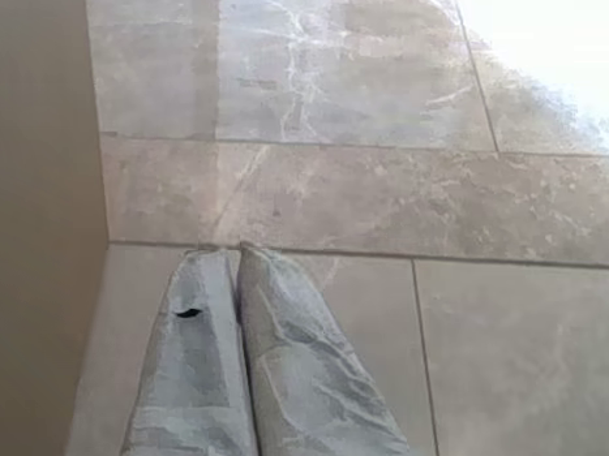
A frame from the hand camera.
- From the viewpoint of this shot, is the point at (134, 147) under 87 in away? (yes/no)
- Yes
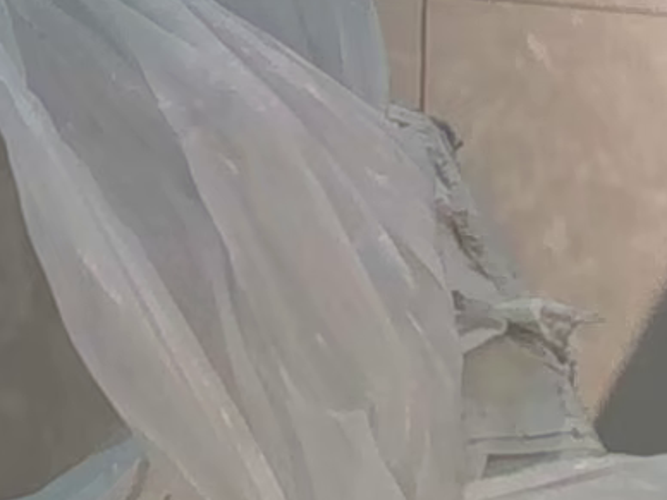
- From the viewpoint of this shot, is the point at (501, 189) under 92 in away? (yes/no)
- Yes
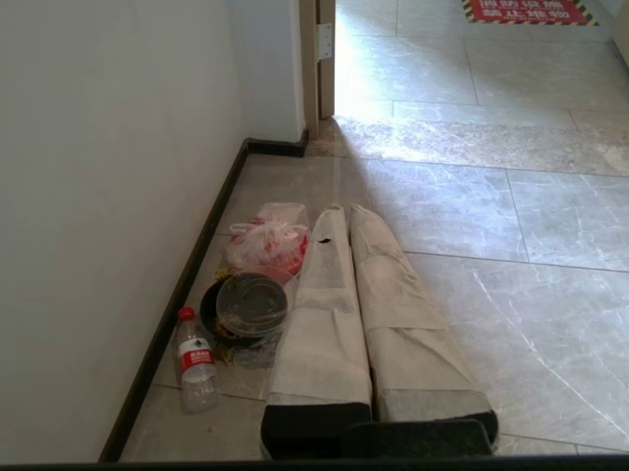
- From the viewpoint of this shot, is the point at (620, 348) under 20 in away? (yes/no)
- No
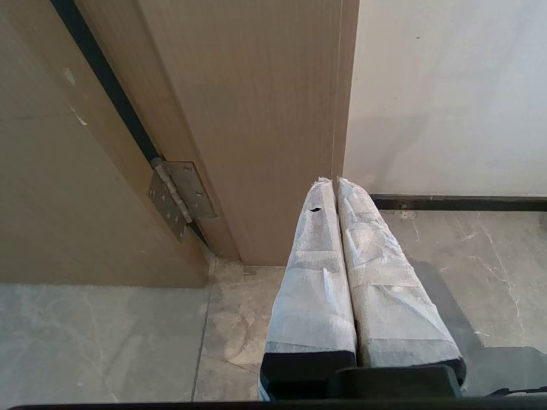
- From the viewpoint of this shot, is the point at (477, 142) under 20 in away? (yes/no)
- No
